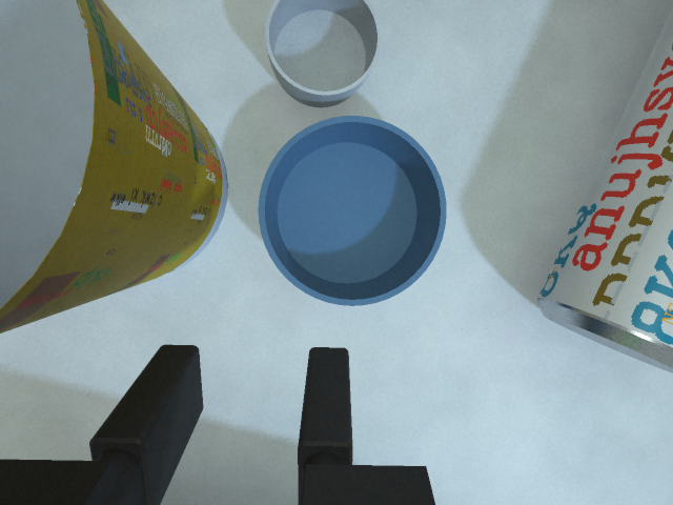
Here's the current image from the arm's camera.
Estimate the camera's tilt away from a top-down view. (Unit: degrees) 6°
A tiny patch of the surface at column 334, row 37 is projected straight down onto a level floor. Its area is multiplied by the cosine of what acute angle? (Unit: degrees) 0°
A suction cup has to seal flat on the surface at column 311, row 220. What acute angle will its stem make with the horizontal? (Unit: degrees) 90°
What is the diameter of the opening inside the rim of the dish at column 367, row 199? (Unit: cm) 6 cm
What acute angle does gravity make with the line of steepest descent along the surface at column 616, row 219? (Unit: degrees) 25°
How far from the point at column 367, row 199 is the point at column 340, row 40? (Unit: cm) 6 cm
